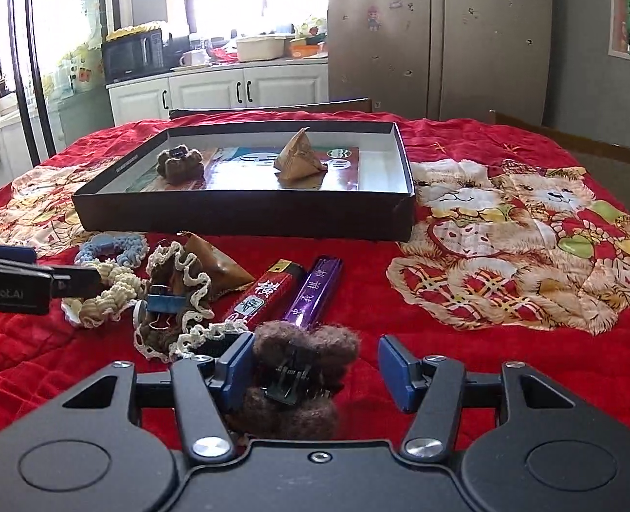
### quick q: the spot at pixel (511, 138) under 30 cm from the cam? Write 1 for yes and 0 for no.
0

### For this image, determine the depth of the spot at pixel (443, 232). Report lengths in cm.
Estimated at 28.8 cm.

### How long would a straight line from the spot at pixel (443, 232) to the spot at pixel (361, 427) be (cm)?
About 18.8 cm.

